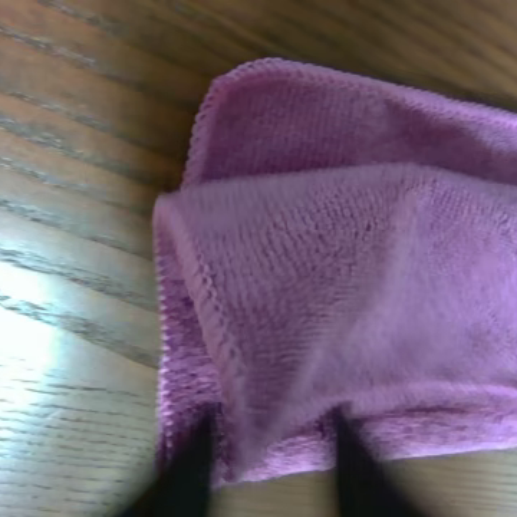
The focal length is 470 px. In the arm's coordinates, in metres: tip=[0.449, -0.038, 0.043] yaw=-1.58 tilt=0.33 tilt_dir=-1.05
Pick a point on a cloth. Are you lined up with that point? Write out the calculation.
Cloth: at (441, 259)
Spot straight below the gripper: (257, 404)
Error right in the image ≈ 0.069 m
Error up in the image ≈ 0.018 m
Image right, in the arm's axes = (cos(yaw), sin(yaw)) = (cos(-1.58), sin(-1.58)) = (-0.009, -1.000)
Image up, in the arm's axes = (-sin(yaw), cos(yaw)) = (1.000, -0.009)
Move = error right × image right + error up × image up = 0.069 × (-0.009, -1.000) + 0.018 × (1.000, -0.009) = (0.017, -0.069) m
Target = tip + move = (0.449, -0.038) + (0.017, -0.069) = (0.466, -0.107) m
Distance to move = √(0.017² + (-0.069)²) = 0.071 m
Lined up (within 0.02 m)? 0.071 ≥ 0.02, so no
